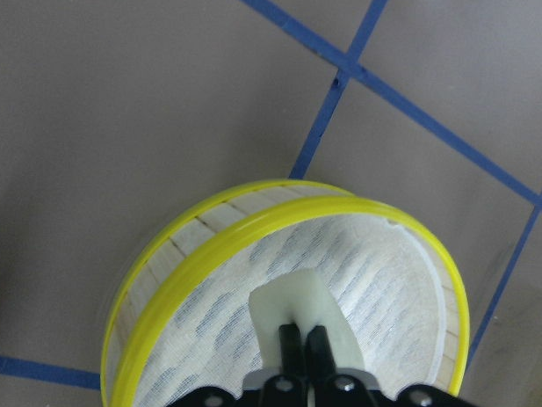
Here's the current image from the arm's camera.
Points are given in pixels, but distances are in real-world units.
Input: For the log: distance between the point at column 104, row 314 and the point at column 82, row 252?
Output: 3.8 centimeters
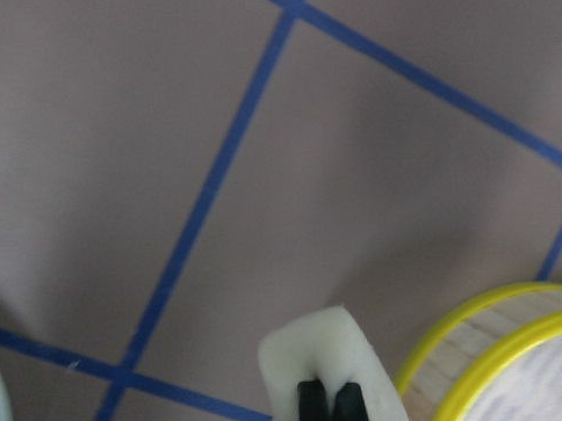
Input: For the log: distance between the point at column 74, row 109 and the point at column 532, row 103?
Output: 28.8 centimeters
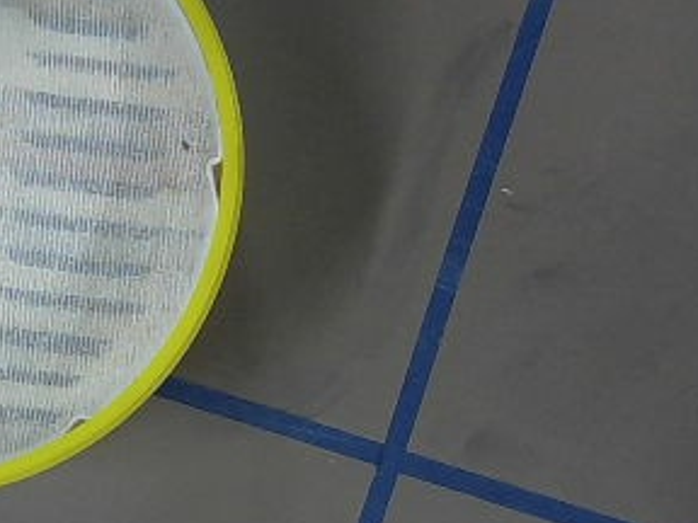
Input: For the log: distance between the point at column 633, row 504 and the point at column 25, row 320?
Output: 27.5 centimeters
